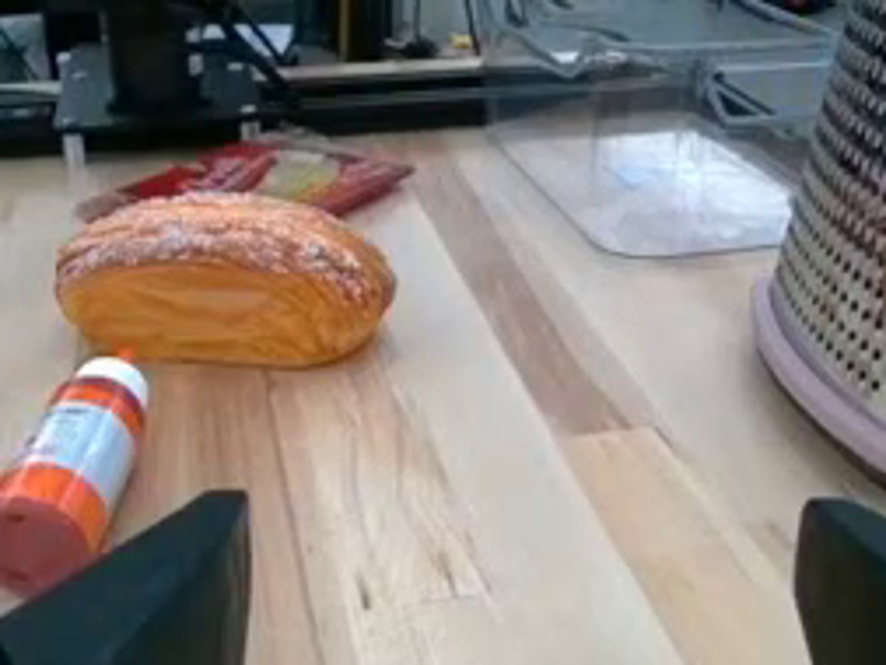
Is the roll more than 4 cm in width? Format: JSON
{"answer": true}

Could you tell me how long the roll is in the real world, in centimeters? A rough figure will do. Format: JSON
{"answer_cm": 14}

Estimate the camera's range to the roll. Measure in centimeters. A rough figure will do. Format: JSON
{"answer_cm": 44}

